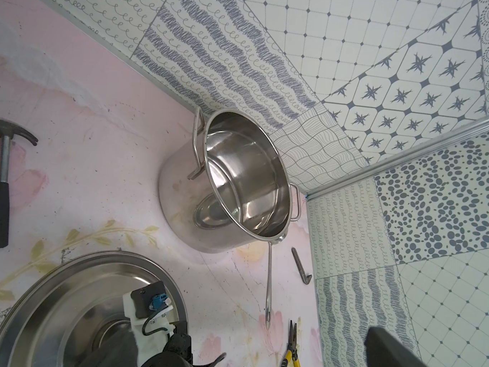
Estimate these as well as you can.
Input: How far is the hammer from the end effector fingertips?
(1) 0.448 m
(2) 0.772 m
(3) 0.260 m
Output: (1)
